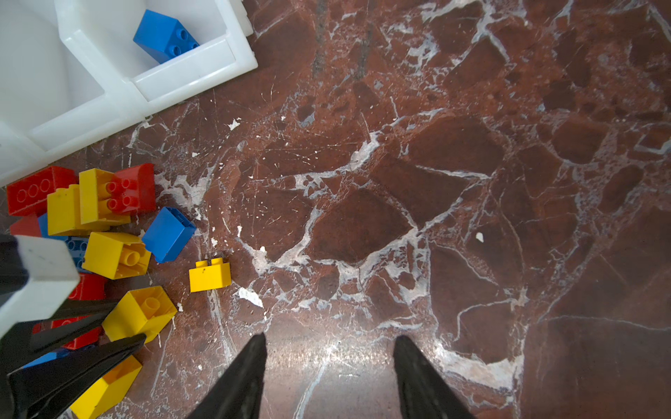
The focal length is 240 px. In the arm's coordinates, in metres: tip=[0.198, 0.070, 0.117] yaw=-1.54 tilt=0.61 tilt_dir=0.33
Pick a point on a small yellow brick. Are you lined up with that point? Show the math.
Small yellow brick: at (210, 276)
Going straight down, the gripper lands at: (351, 288)
Offset right in the image ≈ -0.124 m
Offset up in the image ≈ 0.009 m
Image right, in the arm's axes = (cos(yaw), sin(yaw)) = (cos(-1.54), sin(-1.54)) = (0.031, -1.000)
Image up, in the arm's axes = (-sin(yaw), cos(yaw)) = (1.000, 0.031)
Move = offset right · image right + offset up · image up = -0.124 · (0.031, -1.000) + 0.009 · (1.000, 0.031) = (0.005, 0.124) m
Goal = tip + move = (0.198, 0.070) + (0.005, 0.124) = (0.203, 0.194) m
Distance to move = √(0.005² + 0.124²) = 0.124 m
Lined up (within 0.02 m)? 0.124 ≥ 0.02, so no
